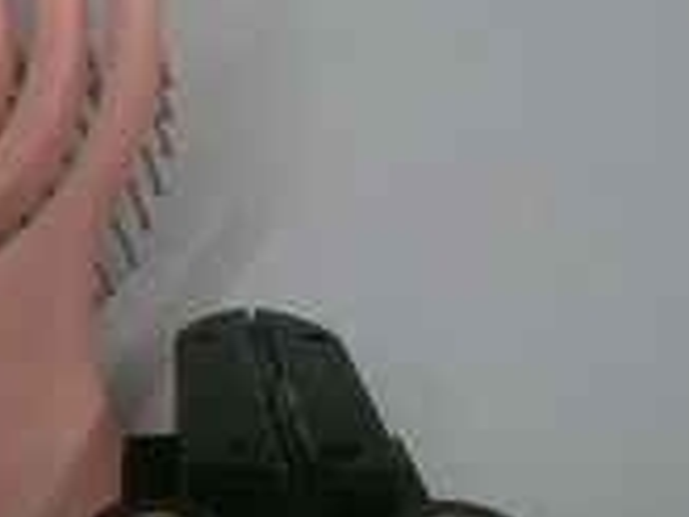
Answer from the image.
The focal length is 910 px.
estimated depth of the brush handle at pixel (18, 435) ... 82 millimetres
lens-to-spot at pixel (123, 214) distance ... 138 millimetres
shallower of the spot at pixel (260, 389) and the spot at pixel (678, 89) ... The spot at pixel (260, 389)
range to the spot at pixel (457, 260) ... 144 millimetres
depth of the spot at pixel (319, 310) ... 137 millimetres
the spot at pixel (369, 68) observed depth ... 156 millimetres
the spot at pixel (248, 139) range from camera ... 147 millimetres
